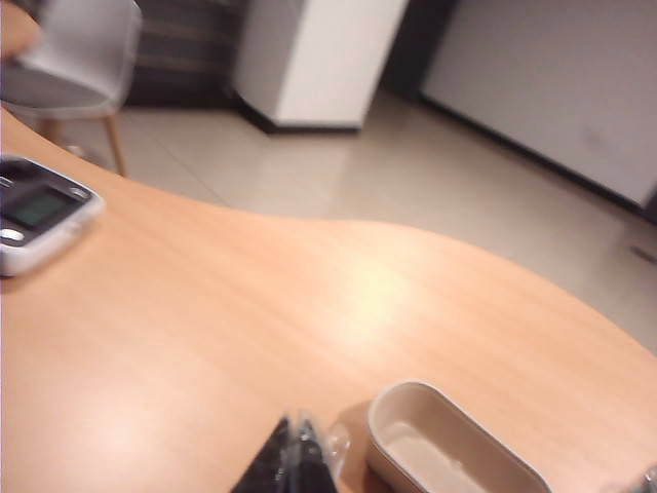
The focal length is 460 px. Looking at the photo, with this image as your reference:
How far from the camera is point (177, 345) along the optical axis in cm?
49.8

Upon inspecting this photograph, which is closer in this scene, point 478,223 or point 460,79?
point 478,223

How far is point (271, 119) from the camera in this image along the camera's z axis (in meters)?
3.328

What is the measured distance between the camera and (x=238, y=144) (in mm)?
3073

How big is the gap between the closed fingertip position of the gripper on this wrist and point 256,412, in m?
0.392

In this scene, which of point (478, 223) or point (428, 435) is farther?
point (478, 223)

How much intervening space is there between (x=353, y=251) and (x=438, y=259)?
176 millimetres

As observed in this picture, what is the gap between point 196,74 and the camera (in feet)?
10.735

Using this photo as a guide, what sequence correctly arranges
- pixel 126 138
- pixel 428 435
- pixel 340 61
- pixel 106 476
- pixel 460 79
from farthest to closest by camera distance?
pixel 460 79 → pixel 340 61 → pixel 126 138 → pixel 428 435 → pixel 106 476

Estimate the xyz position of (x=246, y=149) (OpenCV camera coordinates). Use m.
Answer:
(-0.591, -0.643, 3.050)

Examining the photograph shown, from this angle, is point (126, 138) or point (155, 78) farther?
point (155, 78)

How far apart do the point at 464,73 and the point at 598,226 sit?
2.418 m

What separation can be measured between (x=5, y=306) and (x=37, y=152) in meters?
0.359

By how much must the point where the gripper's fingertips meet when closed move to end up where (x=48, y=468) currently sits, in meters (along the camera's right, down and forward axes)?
(-0.212, 0.132, 0.262)

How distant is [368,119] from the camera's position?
4.555 metres

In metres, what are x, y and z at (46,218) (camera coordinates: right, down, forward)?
(-0.332, -0.034, 0.536)

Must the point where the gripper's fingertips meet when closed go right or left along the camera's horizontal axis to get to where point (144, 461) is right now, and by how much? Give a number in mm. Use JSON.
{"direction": "left", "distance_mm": 150}

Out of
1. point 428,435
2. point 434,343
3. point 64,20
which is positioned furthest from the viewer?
point 64,20

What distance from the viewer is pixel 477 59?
204.84 inches

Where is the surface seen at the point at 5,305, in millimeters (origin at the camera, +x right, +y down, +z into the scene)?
(-334, 58, 471)

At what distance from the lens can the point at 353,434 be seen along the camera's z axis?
0.473 m

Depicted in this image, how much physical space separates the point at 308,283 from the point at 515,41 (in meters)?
5.117

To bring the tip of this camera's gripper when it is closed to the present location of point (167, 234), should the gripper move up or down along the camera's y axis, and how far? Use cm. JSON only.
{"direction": "up", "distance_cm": 5.6}

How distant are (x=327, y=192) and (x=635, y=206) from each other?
129.98 inches

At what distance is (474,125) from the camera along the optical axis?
5.434 meters

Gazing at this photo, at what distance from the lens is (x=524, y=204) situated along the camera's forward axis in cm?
382.4

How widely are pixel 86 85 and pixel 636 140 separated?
454.5 centimetres
